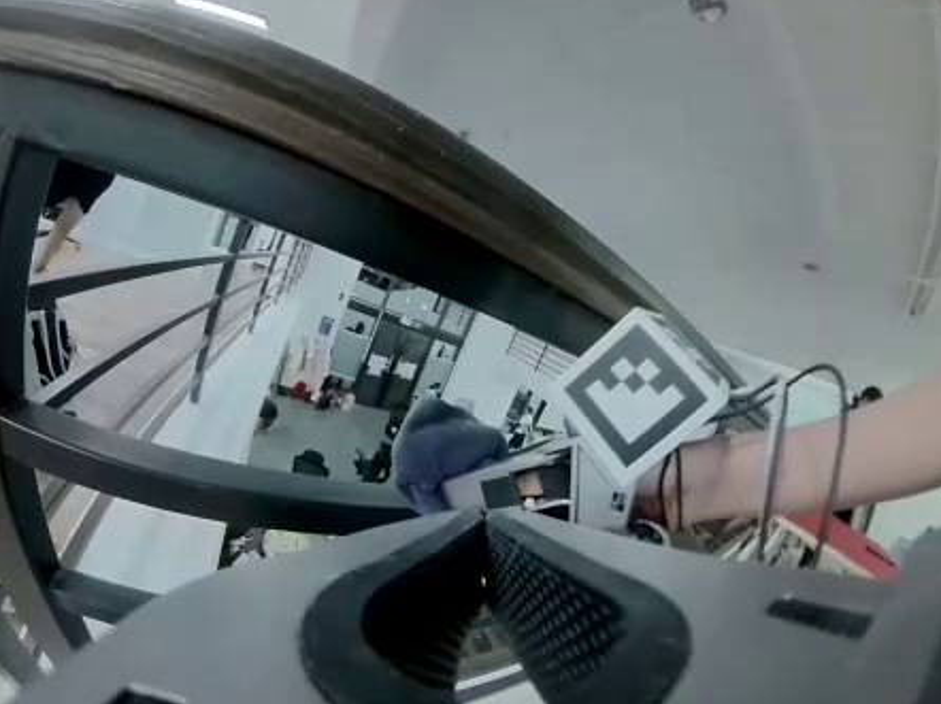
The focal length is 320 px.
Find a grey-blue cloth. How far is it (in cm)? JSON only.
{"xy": [439, 445], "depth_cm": 23.1}
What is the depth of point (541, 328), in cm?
24.6
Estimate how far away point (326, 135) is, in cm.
12.9
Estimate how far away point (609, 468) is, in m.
0.148
